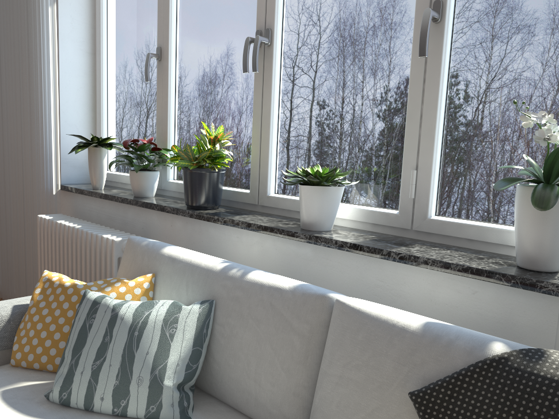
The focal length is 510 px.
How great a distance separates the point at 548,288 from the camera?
1.23 meters

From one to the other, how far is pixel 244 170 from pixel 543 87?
1.30m

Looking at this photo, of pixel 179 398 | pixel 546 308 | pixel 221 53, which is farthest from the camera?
pixel 221 53

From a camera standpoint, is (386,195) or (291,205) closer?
(386,195)

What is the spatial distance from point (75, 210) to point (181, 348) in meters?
1.88

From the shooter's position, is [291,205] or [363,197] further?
[291,205]

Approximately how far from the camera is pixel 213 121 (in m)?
2.50

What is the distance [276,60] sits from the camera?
7.08ft

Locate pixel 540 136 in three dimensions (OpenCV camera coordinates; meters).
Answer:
(0.66, -0.19, 1.29)

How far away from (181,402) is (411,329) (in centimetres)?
68

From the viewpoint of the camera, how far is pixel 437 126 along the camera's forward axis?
5.48 feet

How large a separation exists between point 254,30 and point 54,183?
1552 millimetres

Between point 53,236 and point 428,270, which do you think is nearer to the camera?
point 428,270

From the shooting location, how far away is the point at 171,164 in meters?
2.65

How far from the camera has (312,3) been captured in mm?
2042

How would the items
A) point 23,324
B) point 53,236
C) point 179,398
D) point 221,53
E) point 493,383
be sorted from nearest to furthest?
point 493,383 < point 179,398 < point 23,324 < point 221,53 < point 53,236

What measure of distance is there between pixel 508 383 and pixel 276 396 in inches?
24.2

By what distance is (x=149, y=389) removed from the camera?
139 centimetres

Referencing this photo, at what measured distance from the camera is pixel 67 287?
5.74 ft

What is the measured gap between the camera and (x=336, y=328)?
1.30 meters

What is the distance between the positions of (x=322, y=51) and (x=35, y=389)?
1.55 metres

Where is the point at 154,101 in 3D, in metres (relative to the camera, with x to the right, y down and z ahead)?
(-0.69, -0.60, 2.84)

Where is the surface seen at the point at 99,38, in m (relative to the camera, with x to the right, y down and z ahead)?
(-1.09, -1.04, 3.14)
